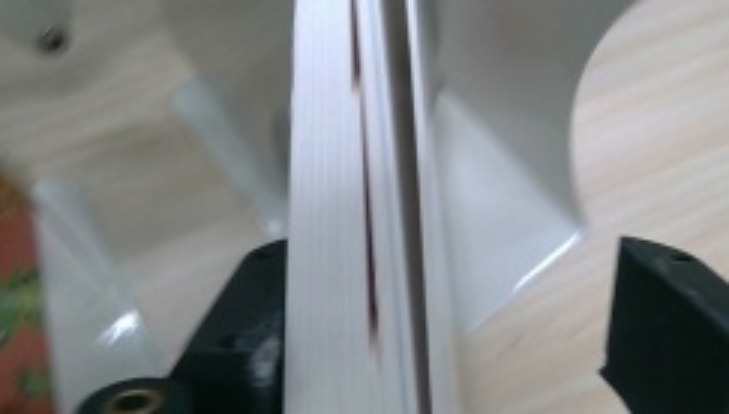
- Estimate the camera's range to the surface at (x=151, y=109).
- Maybe 0.242 m.
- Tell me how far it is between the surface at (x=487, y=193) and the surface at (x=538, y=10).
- Roughly 0.068 m in a straight line.
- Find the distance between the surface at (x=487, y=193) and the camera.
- 0.226 m.
